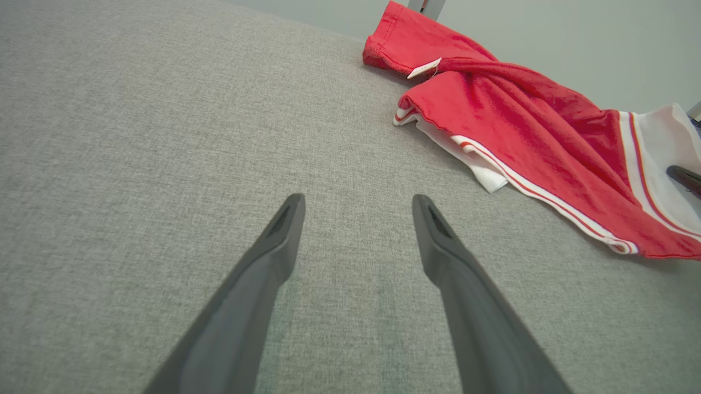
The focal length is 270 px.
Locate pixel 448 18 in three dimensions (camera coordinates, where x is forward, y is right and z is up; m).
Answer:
(0.609, 0.221, 0.390)

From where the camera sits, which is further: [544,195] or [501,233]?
[544,195]

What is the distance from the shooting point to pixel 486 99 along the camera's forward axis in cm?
23.7

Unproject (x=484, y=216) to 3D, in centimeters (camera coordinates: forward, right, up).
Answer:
(18.5, 9.2, -2.1)

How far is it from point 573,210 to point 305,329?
220 millimetres

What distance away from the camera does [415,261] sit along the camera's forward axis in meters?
0.150

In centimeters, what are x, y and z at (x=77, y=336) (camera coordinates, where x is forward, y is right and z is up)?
(9.2, -10.4, -5.7)

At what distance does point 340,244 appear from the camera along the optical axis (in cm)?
14.4

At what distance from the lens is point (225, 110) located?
0.182 metres

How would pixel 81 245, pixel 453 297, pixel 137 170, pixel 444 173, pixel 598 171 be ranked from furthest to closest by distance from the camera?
pixel 598 171, pixel 444 173, pixel 137 170, pixel 81 245, pixel 453 297

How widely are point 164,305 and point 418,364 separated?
0.114 metres

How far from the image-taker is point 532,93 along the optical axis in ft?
0.819

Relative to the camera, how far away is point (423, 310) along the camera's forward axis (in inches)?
5.33

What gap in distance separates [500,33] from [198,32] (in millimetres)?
673

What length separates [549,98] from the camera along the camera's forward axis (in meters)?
0.249

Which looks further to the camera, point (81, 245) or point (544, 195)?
point (544, 195)

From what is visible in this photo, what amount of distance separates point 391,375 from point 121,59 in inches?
10.68

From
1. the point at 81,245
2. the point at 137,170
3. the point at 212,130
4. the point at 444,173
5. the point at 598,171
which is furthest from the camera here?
the point at 598,171

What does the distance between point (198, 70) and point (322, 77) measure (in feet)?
0.334

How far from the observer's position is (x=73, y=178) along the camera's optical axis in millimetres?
125

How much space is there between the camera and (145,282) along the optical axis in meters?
0.109

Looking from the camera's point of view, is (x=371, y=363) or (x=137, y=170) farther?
(x=137, y=170)

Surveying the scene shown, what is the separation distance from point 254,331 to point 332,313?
0.205 feet
